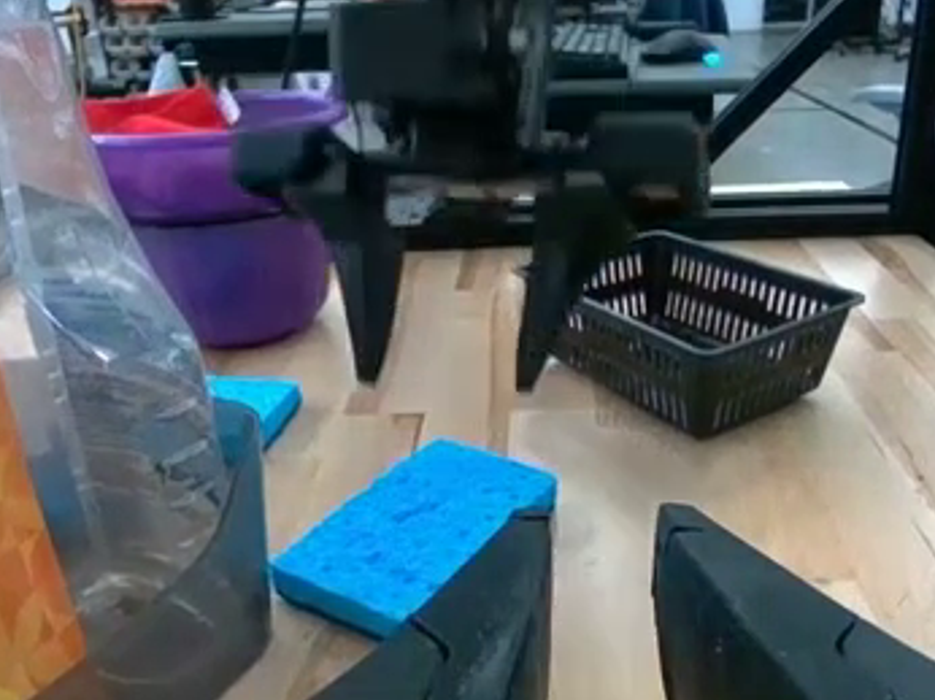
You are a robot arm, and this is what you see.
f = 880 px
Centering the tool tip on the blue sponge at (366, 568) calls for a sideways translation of 7 cm left.
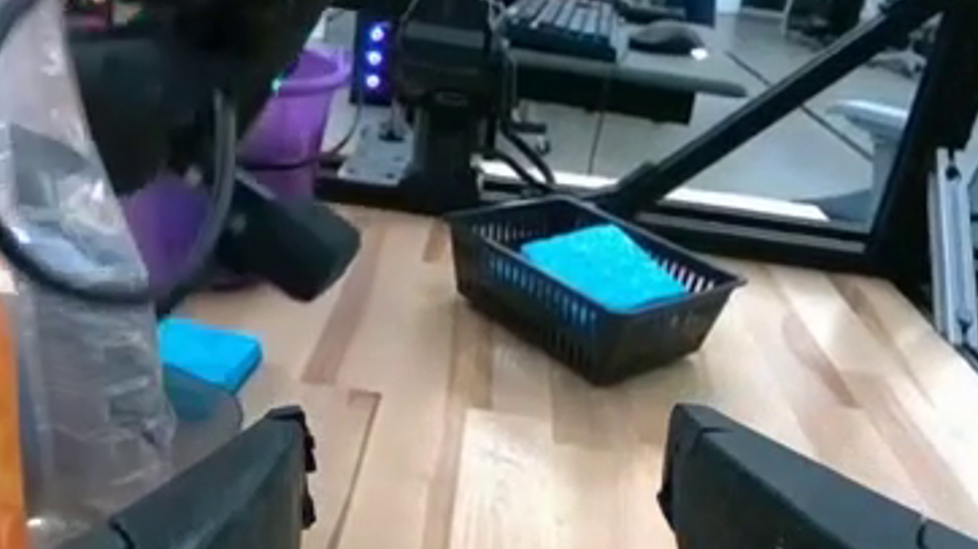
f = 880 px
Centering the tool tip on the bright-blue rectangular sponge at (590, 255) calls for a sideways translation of 9 cm right.
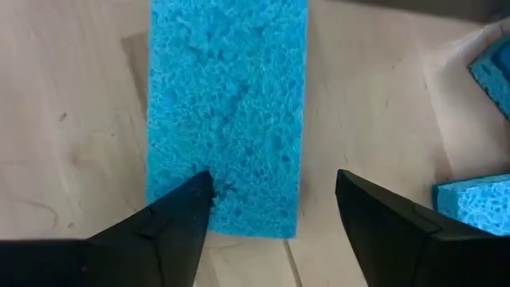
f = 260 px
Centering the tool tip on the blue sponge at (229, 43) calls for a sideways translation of 2 cm left.
